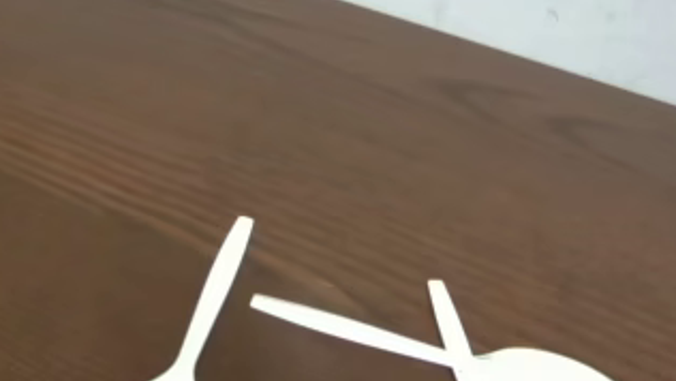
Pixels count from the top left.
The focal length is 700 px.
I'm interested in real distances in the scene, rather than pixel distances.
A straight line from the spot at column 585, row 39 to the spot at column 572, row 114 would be 8 centimeters long.
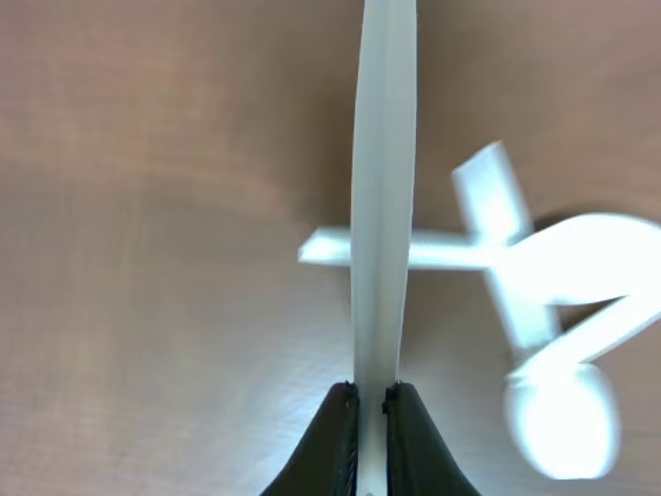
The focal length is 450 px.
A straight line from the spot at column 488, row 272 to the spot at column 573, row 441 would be 9 centimeters long.
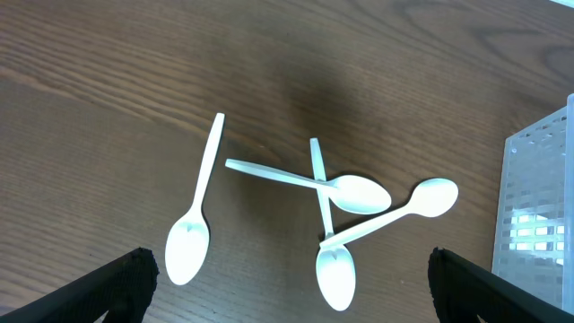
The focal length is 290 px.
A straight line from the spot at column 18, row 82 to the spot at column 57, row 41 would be 6 centimeters long.
